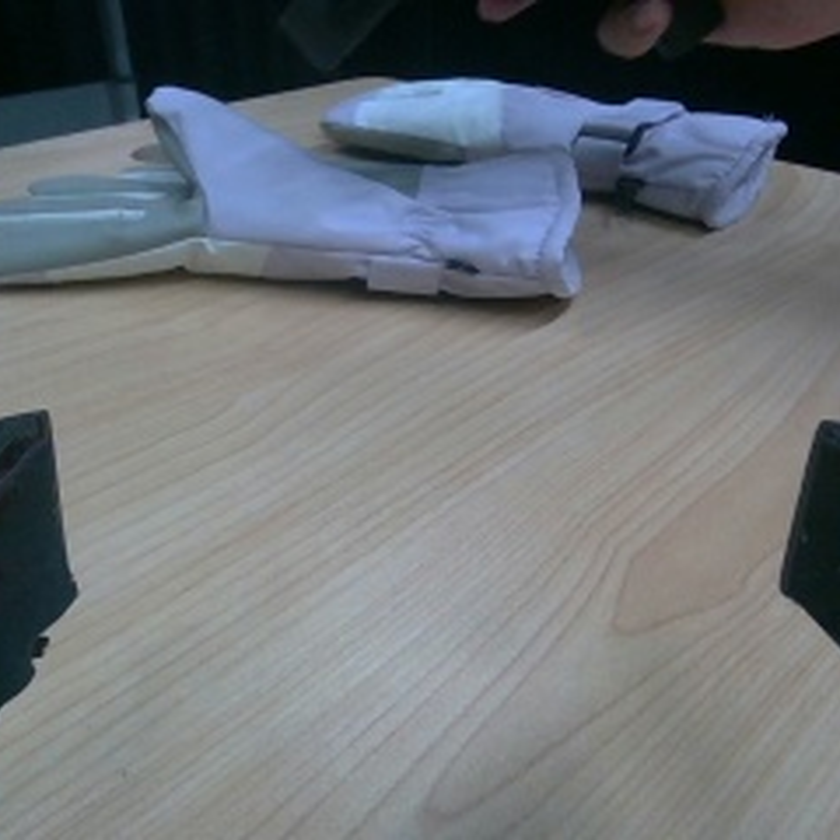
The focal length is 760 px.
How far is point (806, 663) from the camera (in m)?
0.155
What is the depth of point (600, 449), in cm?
21.7
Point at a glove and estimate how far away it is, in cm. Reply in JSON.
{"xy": [680, 162], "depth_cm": 34.7}
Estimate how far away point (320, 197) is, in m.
0.290
